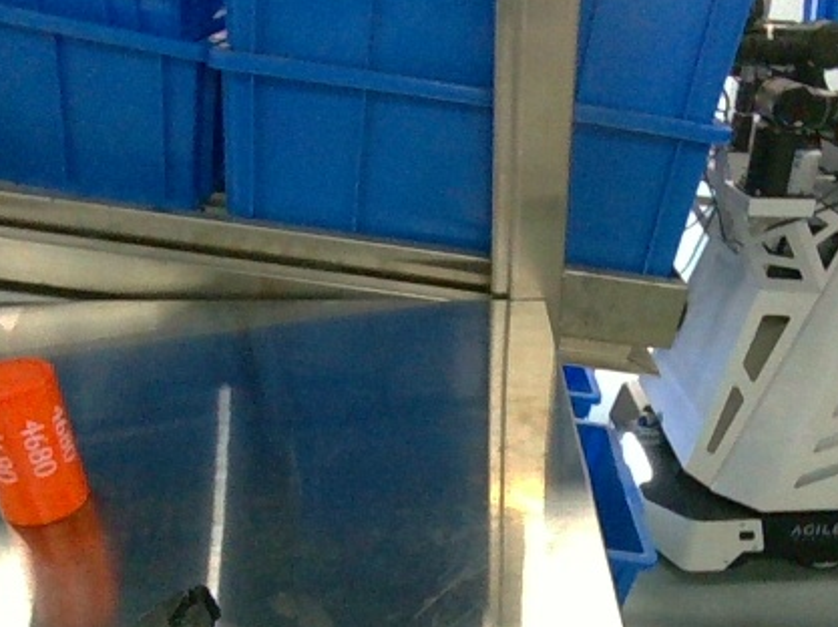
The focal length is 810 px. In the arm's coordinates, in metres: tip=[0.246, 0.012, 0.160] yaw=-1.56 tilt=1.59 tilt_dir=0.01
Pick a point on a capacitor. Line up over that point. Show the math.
Capacitor: pixel (25, 443)
Where the gripper would land: below the image
Error right in the image ≈ -0.241 m
Error up in the image ≈ 0.287 m
Image right, in the arm's axes = (cos(yaw), sin(yaw)) = (cos(-1.56), sin(-1.56)) = (0.011, -1.000)
Image up, in the arm's axes = (-sin(yaw), cos(yaw)) = (1.000, 0.011)
Move = error right · image right + error up · image up = -0.241 · (0.011, -1.000) + 0.287 · (1.000, 0.011) = (0.284, 0.244) m
Target = tip + move = (0.246, 0.012) + (0.284, 0.244) = (0.530, 0.256) m
Length of the move = √(0.284² + 0.244²) = 0.374 m
Lined up before moving (within 0.02 m)? 0.374 ≥ 0.02, so no
